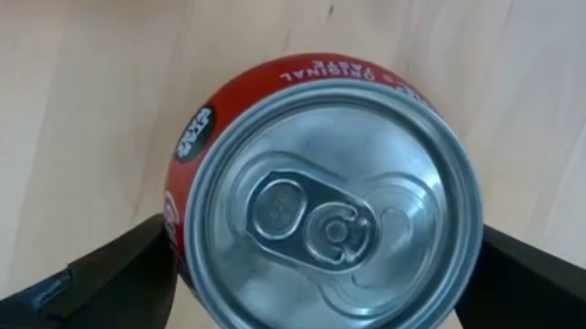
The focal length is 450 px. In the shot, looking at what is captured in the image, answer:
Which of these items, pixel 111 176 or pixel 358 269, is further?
pixel 111 176

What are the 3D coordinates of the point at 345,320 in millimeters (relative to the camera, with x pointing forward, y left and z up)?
(91, -10, -31)

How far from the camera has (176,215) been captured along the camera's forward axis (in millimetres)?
86

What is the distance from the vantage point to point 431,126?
0.281ft

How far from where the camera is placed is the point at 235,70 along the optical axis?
0.618ft

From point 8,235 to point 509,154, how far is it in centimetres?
23.3

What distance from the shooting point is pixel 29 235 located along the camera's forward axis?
0.606ft

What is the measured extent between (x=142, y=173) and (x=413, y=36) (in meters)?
0.13

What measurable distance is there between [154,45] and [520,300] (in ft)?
0.52

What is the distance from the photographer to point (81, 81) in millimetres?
178

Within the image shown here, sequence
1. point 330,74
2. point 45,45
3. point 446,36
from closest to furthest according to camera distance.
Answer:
point 330,74 → point 45,45 → point 446,36

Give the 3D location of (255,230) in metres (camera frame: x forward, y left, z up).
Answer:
(0.085, 0.007, -0.013)

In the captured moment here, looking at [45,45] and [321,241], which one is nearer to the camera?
[321,241]

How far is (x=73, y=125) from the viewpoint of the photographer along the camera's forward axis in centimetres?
18.0

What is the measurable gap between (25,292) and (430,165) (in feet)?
0.24

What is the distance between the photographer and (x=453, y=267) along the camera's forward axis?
3.55 inches

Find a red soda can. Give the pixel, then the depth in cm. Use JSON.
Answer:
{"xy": [327, 230], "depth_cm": 8.7}

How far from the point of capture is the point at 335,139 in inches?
3.34
